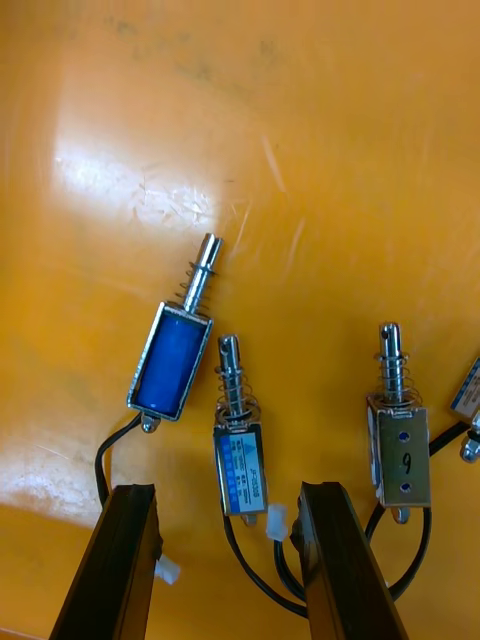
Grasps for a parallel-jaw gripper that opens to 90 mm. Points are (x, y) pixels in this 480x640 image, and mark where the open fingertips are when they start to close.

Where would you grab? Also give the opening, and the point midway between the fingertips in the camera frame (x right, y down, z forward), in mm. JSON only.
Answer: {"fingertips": [[179, 463], [295, 402]], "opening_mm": 41, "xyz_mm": [2, 38, 121]}

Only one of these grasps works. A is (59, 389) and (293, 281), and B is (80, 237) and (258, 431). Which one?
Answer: A

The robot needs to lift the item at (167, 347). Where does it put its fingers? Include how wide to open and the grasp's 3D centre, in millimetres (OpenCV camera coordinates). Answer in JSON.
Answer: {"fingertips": [[67, 371], [285, 313]], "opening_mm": 68, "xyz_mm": [-17, 10, 117]}

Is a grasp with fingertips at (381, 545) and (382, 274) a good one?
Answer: Yes

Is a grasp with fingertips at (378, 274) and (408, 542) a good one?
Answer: Yes

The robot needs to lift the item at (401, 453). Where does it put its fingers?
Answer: [[344, 436], [437, 427]]

